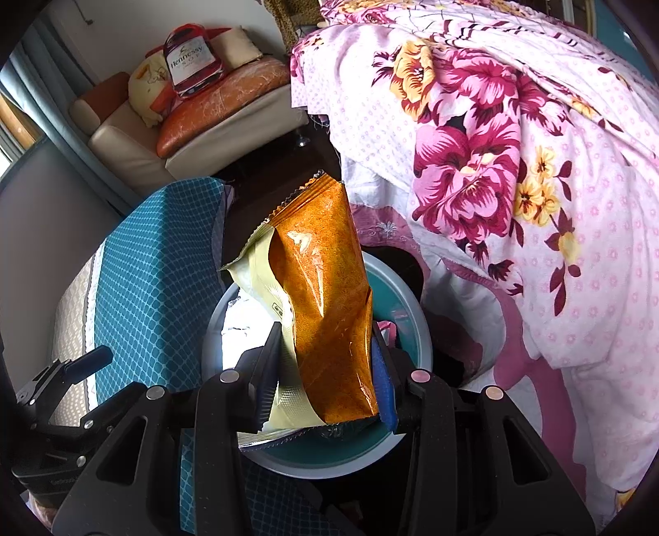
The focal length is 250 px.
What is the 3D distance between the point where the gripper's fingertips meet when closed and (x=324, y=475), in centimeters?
14.3

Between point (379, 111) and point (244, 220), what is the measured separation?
849mm

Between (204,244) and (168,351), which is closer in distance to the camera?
(168,351)

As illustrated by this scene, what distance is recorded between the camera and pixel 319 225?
0.115 metres

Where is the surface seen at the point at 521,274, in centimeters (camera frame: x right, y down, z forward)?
(13.5, 0.5, 13.6)

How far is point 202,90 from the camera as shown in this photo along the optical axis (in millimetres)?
877

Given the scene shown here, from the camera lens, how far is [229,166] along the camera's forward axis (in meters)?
1.068

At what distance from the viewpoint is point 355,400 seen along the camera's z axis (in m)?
0.104

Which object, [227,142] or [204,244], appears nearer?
[204,244]

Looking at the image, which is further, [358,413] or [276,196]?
[276,196]

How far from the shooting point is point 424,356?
7.34 inches

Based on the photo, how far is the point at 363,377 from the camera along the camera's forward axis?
10.4 cm

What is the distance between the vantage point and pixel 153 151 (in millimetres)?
800

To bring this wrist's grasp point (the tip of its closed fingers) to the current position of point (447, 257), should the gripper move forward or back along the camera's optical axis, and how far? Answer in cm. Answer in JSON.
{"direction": "forward", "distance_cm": 9.4}

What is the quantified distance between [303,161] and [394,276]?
98.6cm

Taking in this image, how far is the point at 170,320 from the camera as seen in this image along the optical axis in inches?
9.04

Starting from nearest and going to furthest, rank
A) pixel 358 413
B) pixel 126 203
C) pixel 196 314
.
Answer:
pixel 358 413 < pixel 196 314 < pixel 126 203

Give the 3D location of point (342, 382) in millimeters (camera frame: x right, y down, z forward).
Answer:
(8, 52, 105)

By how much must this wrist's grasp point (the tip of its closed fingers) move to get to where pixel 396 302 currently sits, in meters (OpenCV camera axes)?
(0.068, -0.002, 0.111)

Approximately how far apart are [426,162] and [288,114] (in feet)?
3.078

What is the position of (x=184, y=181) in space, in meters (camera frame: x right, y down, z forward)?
(-0.256, -0.154, 0.393)

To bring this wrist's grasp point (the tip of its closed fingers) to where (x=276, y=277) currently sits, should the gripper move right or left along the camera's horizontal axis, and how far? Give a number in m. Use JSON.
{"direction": "left", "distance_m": 0.023}

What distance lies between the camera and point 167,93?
855 mm

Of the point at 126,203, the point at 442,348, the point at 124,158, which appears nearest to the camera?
the point at 442,348

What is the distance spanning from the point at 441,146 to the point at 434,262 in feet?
0.426

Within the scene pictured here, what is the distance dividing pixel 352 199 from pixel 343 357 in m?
0.336

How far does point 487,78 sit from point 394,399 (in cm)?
22.7
